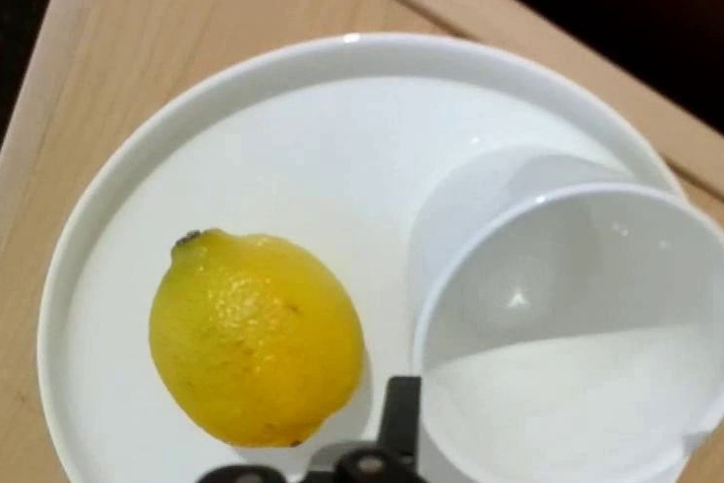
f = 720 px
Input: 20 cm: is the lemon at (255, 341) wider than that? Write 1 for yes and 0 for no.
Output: 0
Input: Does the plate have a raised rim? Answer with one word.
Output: Yes
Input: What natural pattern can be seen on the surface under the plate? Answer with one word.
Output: Grain
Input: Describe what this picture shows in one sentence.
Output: A yellow lemon and a white bowl-like cup sit on a round white plate on a light wooden surface, with part of a black gripper at the bottom edge.
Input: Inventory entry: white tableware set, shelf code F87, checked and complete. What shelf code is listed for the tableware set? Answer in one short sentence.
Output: The shelf code is F87.
